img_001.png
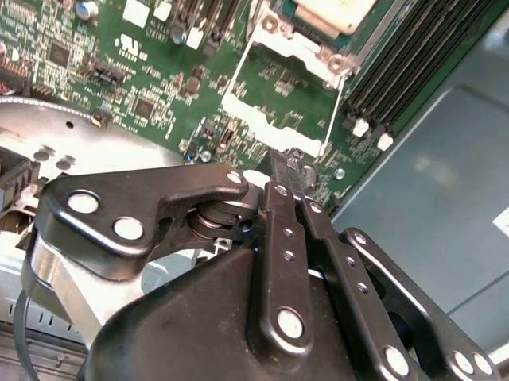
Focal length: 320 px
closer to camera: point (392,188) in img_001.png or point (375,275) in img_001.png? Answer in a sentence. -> The nearer to the camera, of point (392,188) in img_001.png and point (375,275) in img_001.png, is point (375,275) in img_001.png.
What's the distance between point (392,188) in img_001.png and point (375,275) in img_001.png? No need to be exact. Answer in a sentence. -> Going straight from point (392,188) in img_001.png to point (375,275) in img_001.png covers 12 centimeters.
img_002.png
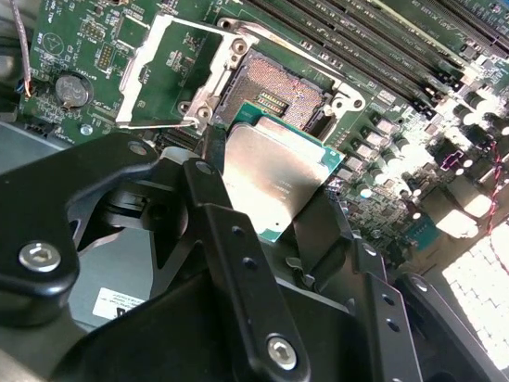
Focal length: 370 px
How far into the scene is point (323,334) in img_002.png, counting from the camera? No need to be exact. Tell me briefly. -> Point (323,334) in img_002.png is at a depth of 8 centimeters.
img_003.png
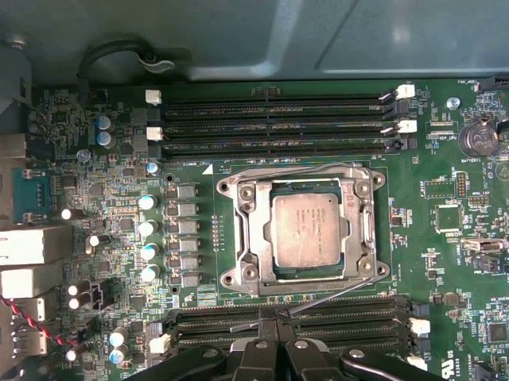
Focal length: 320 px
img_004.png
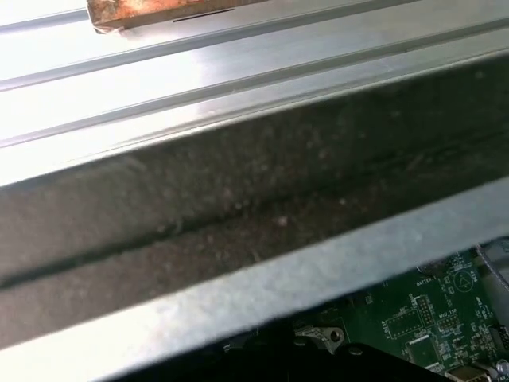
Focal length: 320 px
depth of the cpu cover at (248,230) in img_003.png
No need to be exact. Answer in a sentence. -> The cpu cover at (248,230) in img_003.png appears at a camera distance of 18 centimeters.
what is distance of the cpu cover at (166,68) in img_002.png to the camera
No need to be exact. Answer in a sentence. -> The depth of the cpu cover at (166,68) in img_002.png is 22 centimeters.
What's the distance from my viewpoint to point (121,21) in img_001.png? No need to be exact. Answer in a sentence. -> Point (121,21) in img_001.png has a depth from the camera of 19 centimeters.
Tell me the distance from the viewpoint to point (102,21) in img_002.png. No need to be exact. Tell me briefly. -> The depth of point (102,21) in img_002.png is 21 centimeters.
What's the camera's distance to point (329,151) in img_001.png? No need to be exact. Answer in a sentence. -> Point (329,151) in img_001.png appears at a camera distance of 23 centimeters.
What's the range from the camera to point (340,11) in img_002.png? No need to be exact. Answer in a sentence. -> From where the picture was taken, point (340,11) in img_002.png is about 20 centimeters away.
